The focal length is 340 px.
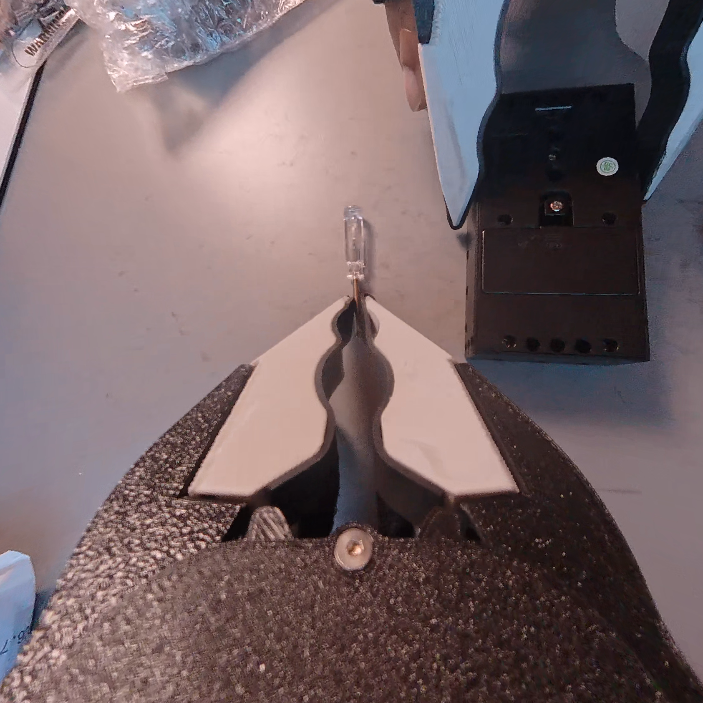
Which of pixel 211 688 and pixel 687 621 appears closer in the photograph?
pixel 211 688

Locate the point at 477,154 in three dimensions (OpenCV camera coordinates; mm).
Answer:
(45, -70, 114)

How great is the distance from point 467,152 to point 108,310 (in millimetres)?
185

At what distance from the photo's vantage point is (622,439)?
5.02 inches

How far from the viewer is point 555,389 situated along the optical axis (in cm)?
13.4

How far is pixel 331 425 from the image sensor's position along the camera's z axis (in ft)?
0.261

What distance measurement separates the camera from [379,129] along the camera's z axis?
0.161m

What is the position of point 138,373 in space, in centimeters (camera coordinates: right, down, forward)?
(-10.5, 1.0, 17.1)

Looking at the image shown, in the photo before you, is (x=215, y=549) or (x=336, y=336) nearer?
(x=215, y=549)

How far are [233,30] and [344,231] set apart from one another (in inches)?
5.00

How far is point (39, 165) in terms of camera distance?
19.8cm

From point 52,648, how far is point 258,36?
0.251 m

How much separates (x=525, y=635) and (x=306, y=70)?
0.230 m

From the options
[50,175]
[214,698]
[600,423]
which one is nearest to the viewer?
[214,698]

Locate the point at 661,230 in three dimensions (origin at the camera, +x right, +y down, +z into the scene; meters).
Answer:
(0.128, -0.051, 0.132)

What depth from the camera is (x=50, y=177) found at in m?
0.196

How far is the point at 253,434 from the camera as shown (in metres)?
0.078

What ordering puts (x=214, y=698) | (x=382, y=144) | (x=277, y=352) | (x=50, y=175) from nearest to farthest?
(x=214, y=698)
(x=277, y=352)
(x=382, y=144)
(x=50, y=175)

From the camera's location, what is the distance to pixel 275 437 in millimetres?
77

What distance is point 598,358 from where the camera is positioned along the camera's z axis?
0.112m

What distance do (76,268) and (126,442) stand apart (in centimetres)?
9.8

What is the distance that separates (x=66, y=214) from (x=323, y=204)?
0.485 ft

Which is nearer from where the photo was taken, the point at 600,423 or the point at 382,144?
the point at 600,423
